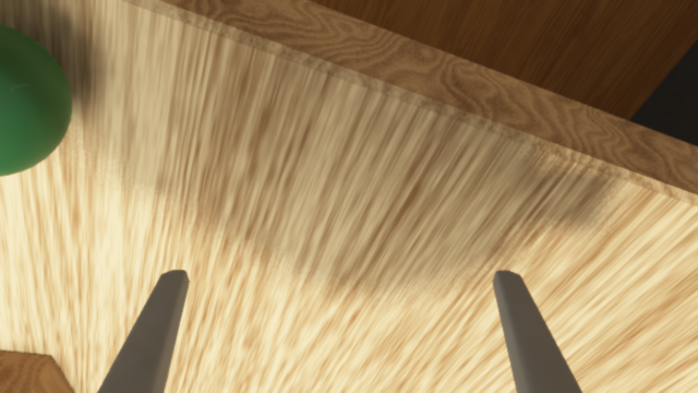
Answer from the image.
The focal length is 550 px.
| camera proximity the surface at x=15, y=373 vs the surface at x=79, y=233 | surface at x=79, y=233 |
| 3D distance between the surface at x=476, y=211 and the surface at x=24, y=44 (cm) | 11.0 |
| farther of the surface at x=171, y=369 and the surface at x=262, y=11 | surface at x=171, y=369 |
| distance from the surface at x=586, y=147 to the surface at x=79, y=233 (cm) | 14.5 |
| farther object (the surface at x=24, y=44 | the surface at x=476, y=211) | surface at x=476, y=211 |
| measured depth of the surface at x=586, y=147 (cm) | 13.4 |
| the surface at x=171, y=369 → the surface at x=262, y=11 length (cm) | 14.8 |
